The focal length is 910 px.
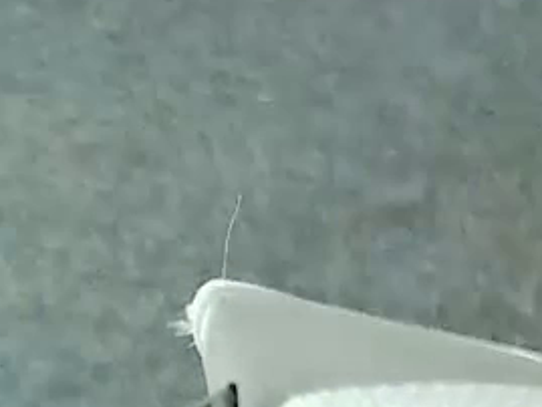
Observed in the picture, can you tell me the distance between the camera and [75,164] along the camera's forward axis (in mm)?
382

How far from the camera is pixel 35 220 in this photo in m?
0.365

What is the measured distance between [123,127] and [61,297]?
8.5 cm

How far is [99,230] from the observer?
14.13 inches

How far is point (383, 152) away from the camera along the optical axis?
0.367 m

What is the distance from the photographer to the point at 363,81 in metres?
0.391

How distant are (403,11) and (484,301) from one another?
0.500ft

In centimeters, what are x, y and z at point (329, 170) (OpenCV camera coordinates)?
(2.3, -1.3, 36.5)

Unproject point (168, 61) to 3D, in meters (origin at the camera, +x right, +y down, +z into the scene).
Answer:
(-0.045, -0.063, 0.414)

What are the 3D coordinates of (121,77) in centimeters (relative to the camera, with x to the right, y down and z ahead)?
(-6.5, -5.5, 41.0)

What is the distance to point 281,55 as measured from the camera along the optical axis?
40.7cm

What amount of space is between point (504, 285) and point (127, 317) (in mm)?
138

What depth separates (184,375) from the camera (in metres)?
0.316

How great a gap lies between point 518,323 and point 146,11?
0.756 ft

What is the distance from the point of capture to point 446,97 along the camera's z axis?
0.381m

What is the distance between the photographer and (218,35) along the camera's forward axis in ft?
1.380

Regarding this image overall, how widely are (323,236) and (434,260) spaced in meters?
0.043
